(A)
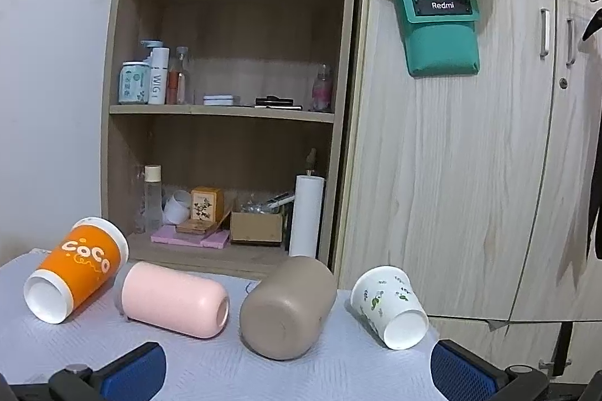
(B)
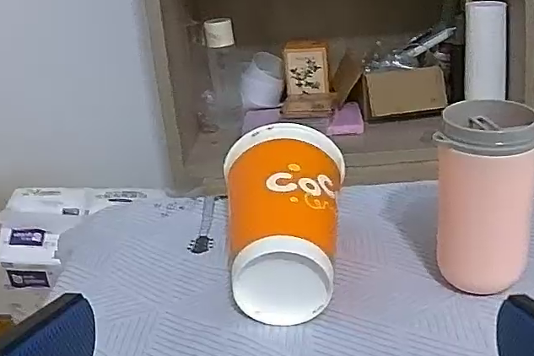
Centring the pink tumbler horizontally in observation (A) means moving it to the right.
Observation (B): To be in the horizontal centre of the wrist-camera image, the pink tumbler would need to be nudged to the left.
